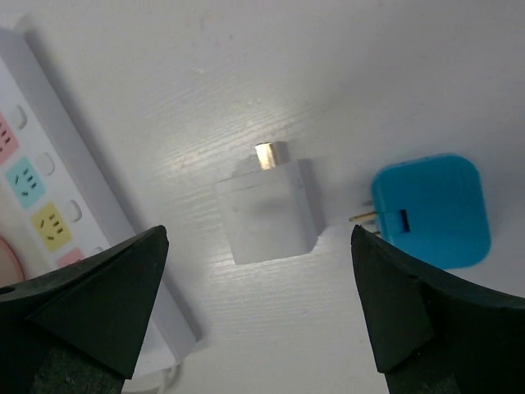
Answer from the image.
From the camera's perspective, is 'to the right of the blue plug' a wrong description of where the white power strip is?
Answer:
yes
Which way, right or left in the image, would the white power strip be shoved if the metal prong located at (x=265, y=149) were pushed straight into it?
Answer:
left
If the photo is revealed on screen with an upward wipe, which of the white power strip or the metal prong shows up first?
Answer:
the white power strip
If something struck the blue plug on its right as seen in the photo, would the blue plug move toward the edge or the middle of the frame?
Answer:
the middle
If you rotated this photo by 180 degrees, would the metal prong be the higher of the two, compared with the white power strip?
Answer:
no
